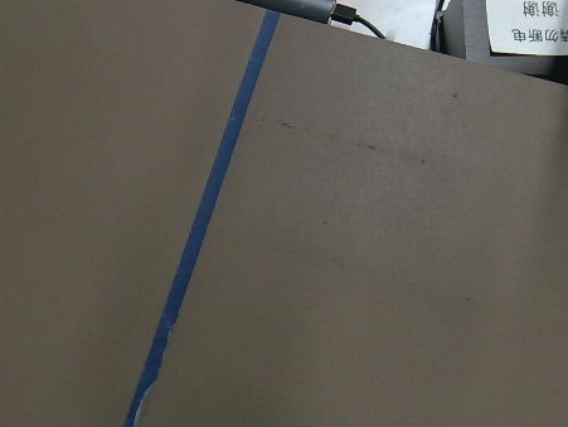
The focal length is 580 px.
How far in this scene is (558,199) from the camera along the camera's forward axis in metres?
0.376

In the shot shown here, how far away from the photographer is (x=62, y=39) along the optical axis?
40.2cm

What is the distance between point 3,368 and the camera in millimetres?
356

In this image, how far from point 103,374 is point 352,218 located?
0.180 metres

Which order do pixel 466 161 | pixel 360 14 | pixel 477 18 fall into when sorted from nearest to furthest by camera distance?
pixel 466 161, pixel 477 18, pixel 360 14

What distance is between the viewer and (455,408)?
0.349 meters

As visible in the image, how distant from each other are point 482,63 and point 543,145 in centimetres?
8.6

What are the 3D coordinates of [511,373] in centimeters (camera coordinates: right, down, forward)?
(13.9, 9.7, 35.3)

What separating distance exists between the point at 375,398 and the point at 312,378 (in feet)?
0.130

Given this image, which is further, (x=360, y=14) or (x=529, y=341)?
(x=360, y=14)

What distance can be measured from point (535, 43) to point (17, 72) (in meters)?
0.374

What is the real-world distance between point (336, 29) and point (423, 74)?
6.8 cm

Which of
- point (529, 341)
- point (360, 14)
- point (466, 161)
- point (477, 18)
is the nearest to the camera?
point (529, 341)

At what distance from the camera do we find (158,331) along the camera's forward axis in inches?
14.17

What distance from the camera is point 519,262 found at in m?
0.367

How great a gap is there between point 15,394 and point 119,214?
12.3 centimetres

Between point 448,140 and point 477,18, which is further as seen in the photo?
point 477,18

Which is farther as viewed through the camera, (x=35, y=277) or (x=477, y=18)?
(x=477, y=18)

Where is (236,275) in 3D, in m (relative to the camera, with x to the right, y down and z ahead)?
(-0.030, 0.039, 0.367)

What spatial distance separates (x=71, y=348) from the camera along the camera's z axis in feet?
1.175

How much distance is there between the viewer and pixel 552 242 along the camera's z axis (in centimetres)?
37.0

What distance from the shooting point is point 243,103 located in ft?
1.282

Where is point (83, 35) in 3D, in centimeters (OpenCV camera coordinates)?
(-13.8, -12.3, 40.3)
